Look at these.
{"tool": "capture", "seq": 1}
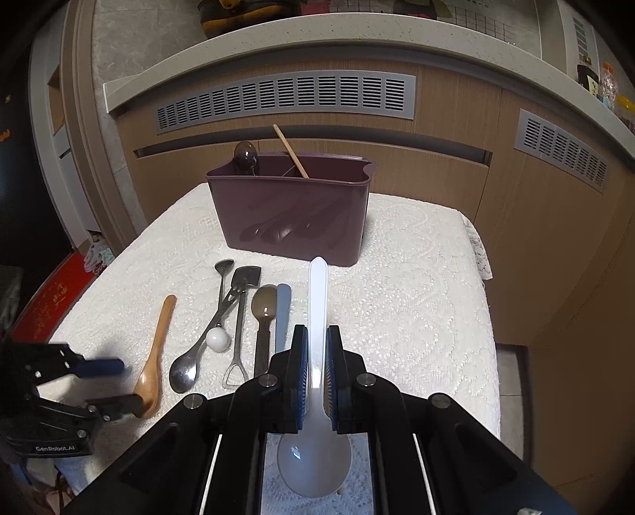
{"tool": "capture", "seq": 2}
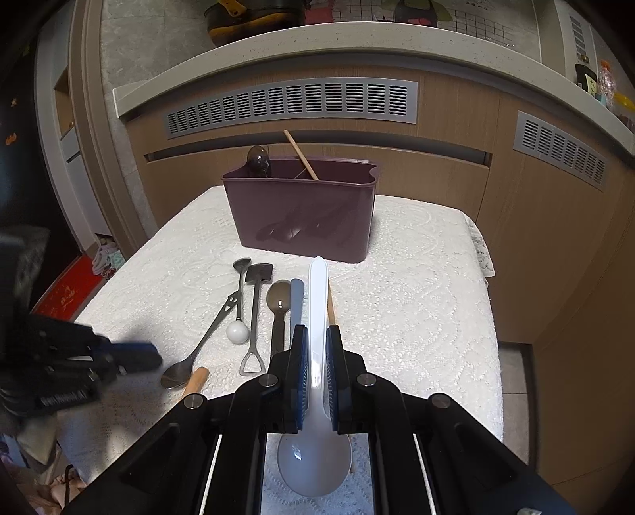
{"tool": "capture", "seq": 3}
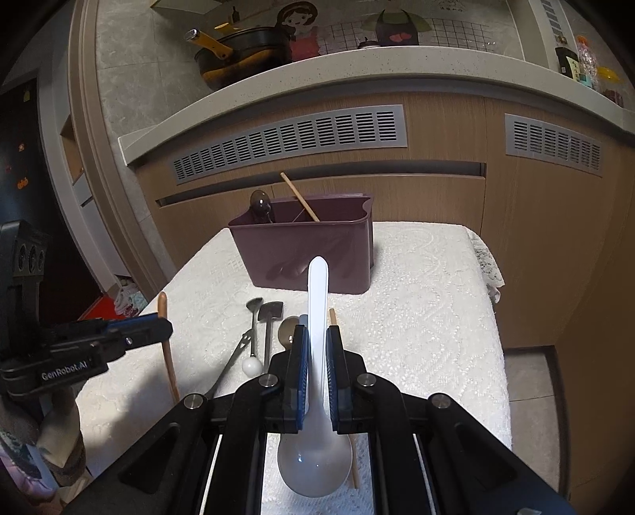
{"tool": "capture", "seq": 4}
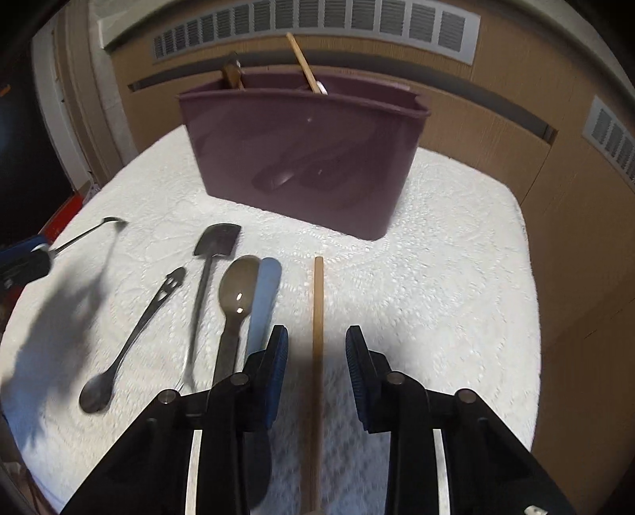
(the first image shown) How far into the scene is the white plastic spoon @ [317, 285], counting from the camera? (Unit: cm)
13.2
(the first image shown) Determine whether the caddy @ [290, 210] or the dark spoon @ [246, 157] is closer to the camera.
caddy
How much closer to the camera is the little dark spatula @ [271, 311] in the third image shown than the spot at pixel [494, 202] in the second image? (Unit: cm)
6.5
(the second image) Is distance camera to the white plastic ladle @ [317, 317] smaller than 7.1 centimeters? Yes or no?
no
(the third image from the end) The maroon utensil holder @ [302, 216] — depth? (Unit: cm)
27.0
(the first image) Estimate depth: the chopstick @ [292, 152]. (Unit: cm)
27.4
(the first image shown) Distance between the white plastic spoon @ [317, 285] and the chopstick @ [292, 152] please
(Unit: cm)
20.9
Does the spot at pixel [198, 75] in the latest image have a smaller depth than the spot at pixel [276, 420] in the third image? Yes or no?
no
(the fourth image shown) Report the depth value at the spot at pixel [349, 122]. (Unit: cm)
11.5
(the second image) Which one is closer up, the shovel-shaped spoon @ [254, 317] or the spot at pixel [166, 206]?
shovel-shaped spoon @ [254, 317]
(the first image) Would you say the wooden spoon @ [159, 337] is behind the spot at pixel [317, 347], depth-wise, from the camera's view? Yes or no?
yes
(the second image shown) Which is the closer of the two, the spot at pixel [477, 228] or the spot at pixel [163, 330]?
spot at pixel [163, 330]
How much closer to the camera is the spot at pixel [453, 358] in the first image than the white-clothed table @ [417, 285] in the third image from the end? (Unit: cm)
7.7
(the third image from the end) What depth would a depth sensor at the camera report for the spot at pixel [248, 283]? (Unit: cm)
27.9
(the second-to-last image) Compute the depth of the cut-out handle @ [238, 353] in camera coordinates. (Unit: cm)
26.3
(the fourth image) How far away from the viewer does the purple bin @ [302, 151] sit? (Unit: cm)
14.1
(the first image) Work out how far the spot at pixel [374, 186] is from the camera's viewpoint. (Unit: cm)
42.4
